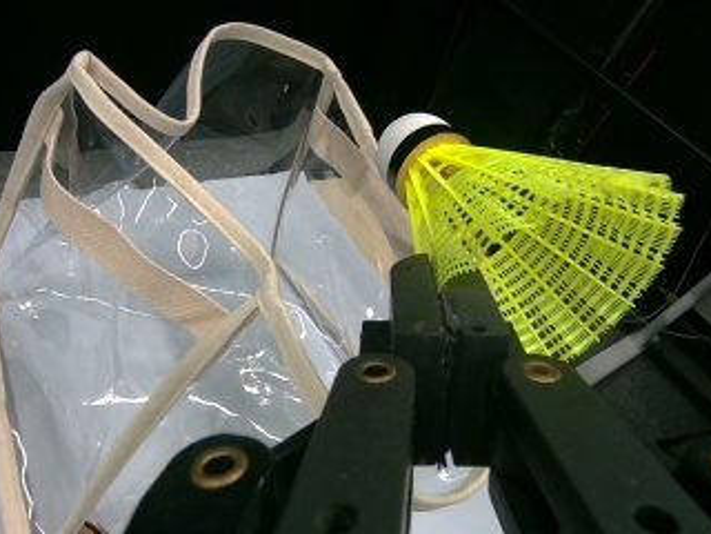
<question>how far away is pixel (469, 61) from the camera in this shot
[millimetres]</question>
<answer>1343mm, roughly.</answer>
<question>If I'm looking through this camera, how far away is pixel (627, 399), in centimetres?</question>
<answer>I'd estimate 136.3cm.</answer>
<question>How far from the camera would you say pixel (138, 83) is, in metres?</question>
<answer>The depth is 1.180m.</answer>
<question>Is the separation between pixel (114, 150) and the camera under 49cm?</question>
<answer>yes</answer>
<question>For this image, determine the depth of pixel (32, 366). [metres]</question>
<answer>It's about 0.339m away.</answer>
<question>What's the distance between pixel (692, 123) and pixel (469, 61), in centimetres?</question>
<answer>About 63.2cm apart.</answer>
